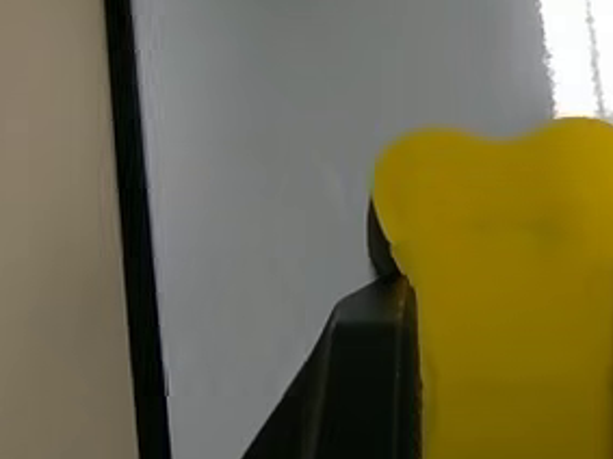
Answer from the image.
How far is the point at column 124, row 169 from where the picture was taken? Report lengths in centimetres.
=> about 13.4 cm
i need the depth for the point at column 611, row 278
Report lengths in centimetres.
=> about 8.8 cm
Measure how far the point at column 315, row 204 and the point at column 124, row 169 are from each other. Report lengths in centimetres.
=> about 3.0 cm
